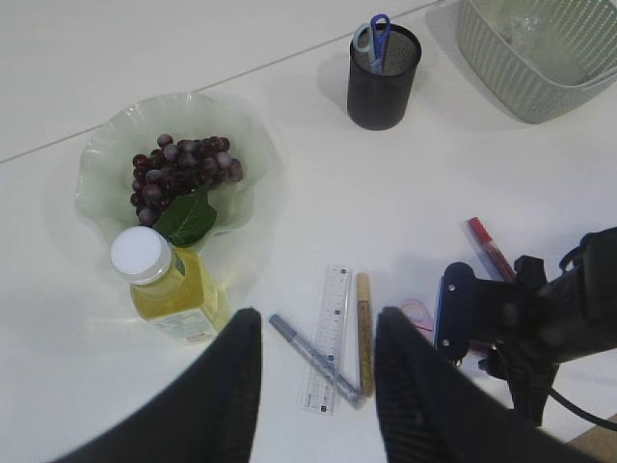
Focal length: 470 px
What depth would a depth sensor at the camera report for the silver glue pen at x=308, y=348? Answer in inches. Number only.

19.8

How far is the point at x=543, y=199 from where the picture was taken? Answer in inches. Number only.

22.7

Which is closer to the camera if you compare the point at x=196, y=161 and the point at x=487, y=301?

point at x=487, y=301

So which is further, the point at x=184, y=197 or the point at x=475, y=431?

point at x=184, y=197

